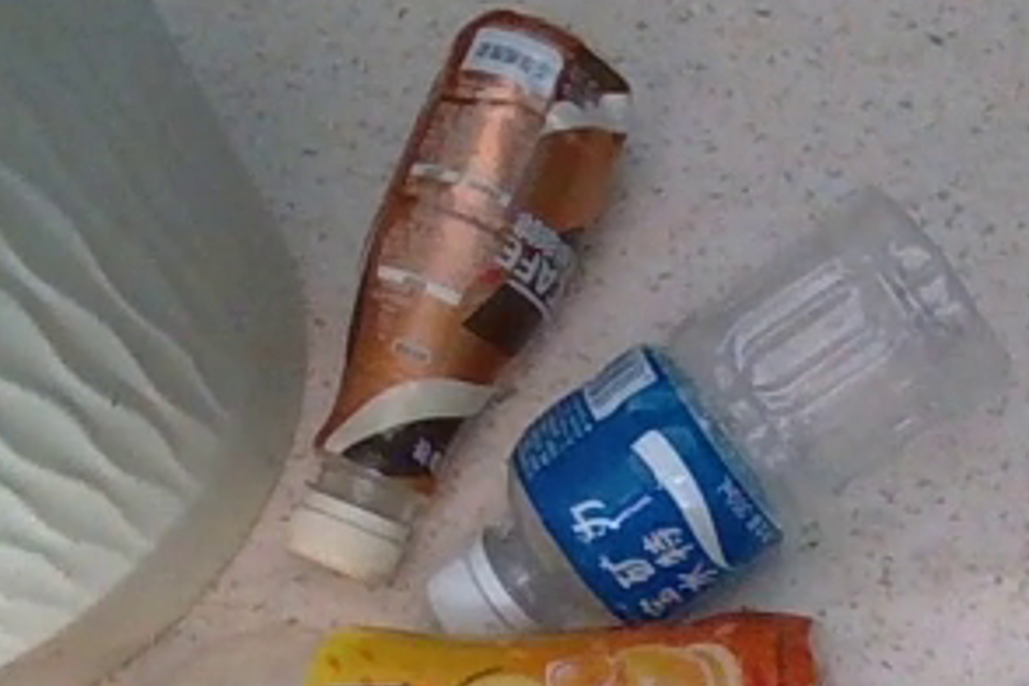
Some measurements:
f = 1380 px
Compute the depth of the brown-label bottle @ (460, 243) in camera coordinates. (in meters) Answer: around 0.376 m
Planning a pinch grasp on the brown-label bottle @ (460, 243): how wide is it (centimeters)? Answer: around 4.9 cm
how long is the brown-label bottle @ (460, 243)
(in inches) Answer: around 6.4 in
